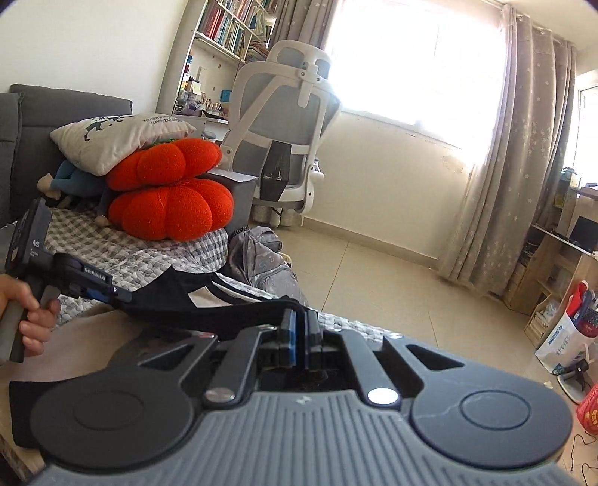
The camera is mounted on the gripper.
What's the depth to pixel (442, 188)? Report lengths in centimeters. Approximately 204.9 centimeters
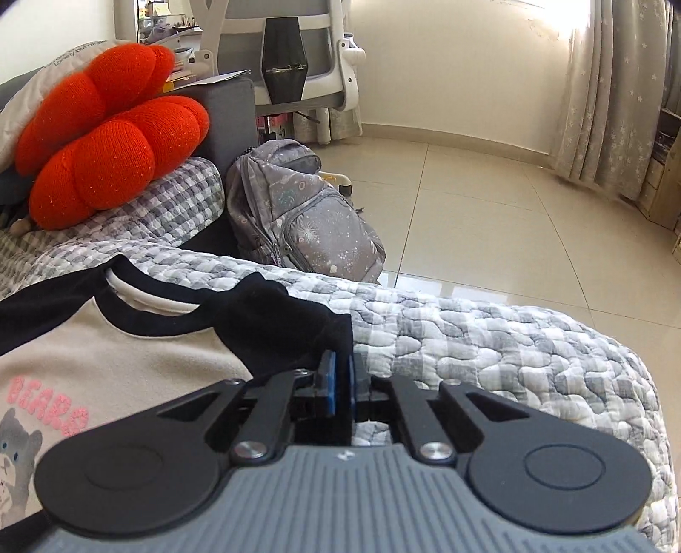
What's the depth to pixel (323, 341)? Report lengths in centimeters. Approximately 16.1 centimeters
